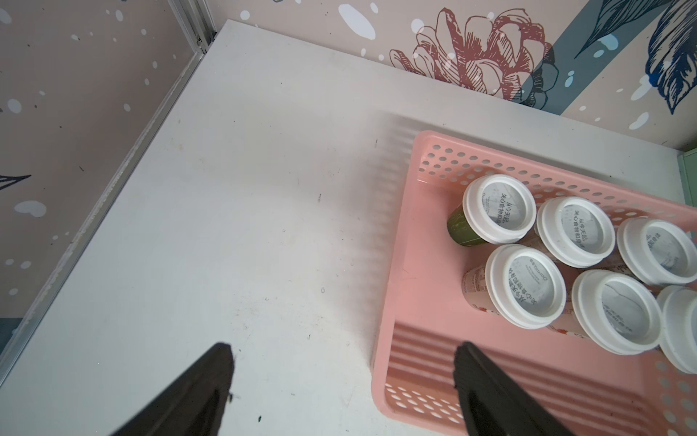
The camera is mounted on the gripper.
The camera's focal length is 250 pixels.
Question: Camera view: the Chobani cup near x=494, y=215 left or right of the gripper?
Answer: right

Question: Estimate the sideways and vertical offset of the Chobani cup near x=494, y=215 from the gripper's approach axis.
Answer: right 15.7 cm, down 3.0 cm

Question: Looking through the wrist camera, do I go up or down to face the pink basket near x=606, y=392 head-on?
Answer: down

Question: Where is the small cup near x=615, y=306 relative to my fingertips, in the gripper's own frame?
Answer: right 25.7 cm, down 9.0 cm, forward 10.6 cm

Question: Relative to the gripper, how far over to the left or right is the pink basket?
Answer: right 29.7 cm

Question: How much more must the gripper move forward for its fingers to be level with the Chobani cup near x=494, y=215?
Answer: 16.4 cm

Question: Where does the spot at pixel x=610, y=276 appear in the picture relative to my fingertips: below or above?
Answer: above

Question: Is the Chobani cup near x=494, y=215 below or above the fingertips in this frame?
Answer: above

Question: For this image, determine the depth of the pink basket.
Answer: 27.6 cm

